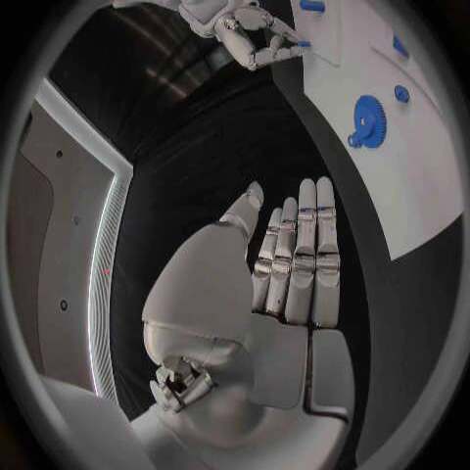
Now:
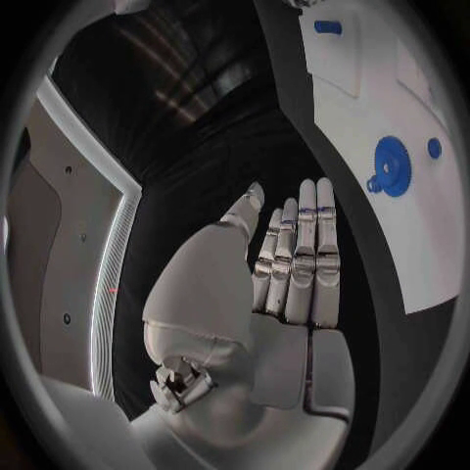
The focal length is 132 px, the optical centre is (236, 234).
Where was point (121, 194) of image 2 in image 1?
[113, 174]
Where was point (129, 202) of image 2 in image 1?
[121, 181]
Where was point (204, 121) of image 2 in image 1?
[196, 97]
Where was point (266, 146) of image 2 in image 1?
[259, 120]
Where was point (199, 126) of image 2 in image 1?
[190, 102]
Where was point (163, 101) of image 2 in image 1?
[153, 78]
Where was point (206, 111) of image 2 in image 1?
[198, 86]
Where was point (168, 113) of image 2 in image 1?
[159, 89]
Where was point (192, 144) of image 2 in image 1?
[184, 120]
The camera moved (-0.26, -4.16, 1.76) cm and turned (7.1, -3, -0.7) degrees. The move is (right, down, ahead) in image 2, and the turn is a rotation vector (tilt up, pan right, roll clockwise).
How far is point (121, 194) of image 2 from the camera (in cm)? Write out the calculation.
Match in image 1: (113, 174)
Lens distortion: too large to triangulate
Estimated depth: about 119.1 cm
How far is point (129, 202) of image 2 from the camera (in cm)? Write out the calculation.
Match in image 1: (121, 181)
Lens distortion: too large to triangulate
Estimated depth: about 128.9 cm
